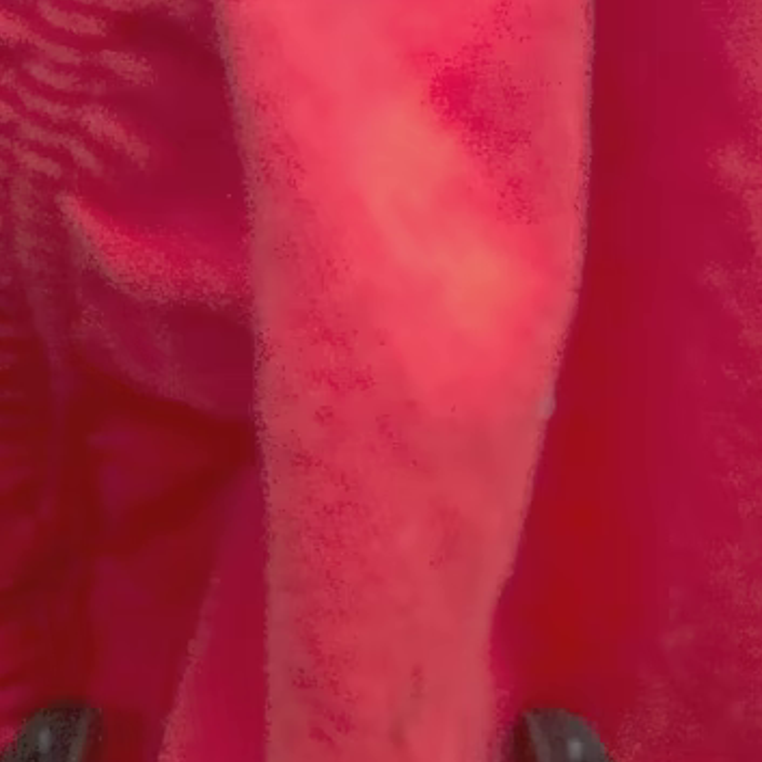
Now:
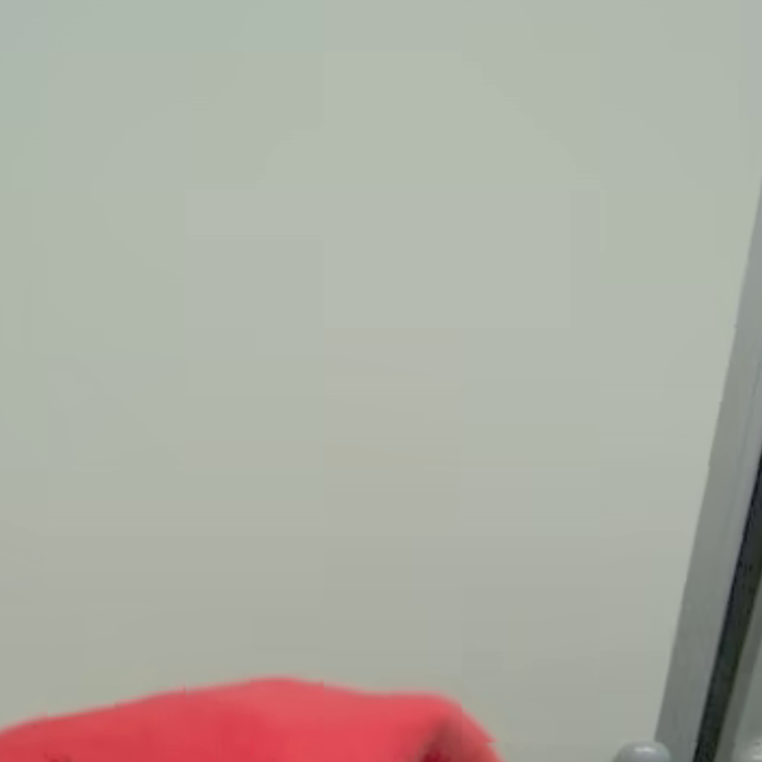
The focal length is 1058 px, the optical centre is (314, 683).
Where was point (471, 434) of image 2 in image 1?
out of view
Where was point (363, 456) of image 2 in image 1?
out of view
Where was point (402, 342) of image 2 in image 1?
out of view
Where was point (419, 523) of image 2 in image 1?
out of view
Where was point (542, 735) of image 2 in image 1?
out of view
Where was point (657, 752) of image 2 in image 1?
out of view
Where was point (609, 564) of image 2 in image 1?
out of view
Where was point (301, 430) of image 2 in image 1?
out of view
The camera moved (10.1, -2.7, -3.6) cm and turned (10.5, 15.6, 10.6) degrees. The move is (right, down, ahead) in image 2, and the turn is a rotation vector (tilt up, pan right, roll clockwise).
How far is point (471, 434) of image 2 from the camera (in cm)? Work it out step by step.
Same point in image 1: out of view, so can't triangulate
Depth by eye ≈ 63.6 cm
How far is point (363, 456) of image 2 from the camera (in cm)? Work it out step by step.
Same point in image 1: out of view, so can't triangulate
Depth by eye ≈ 64.7 cm
